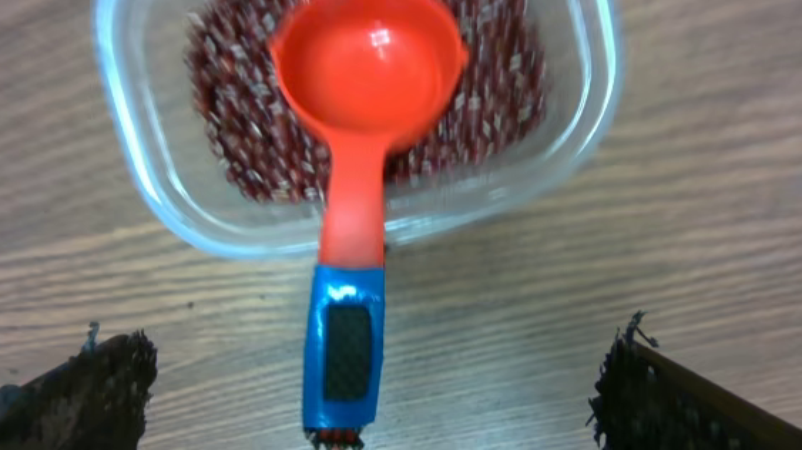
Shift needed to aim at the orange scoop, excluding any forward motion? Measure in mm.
The move is 6 mm left and 48 mm up.
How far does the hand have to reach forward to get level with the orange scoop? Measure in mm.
110 mm along the approach axis.
